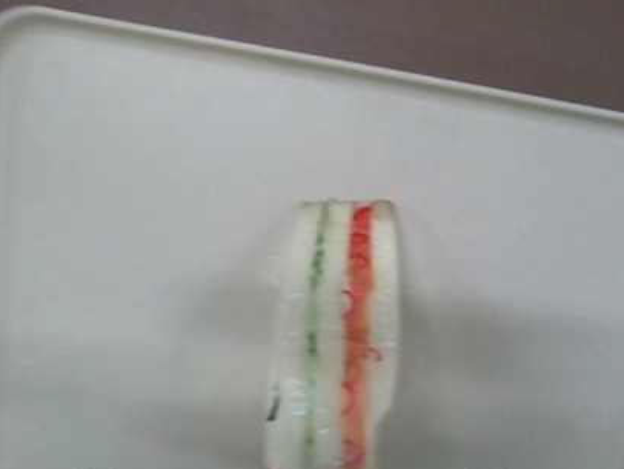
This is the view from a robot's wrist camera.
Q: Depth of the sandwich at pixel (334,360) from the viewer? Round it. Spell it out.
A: Twenty-five centimetres
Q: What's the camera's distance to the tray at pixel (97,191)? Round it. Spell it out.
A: Thirty-one centimetres
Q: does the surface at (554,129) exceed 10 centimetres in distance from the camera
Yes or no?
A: Yes
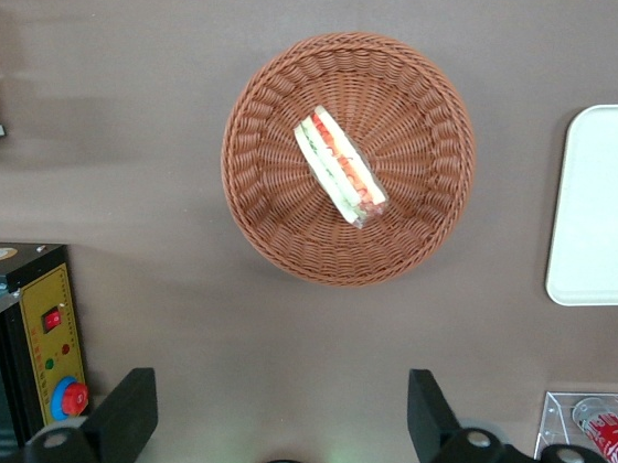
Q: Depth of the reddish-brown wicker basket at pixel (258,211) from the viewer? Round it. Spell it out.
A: Fifty-four centimetres
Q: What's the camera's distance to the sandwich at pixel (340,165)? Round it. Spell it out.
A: Forty-six centimetres
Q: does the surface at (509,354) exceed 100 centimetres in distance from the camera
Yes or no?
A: No
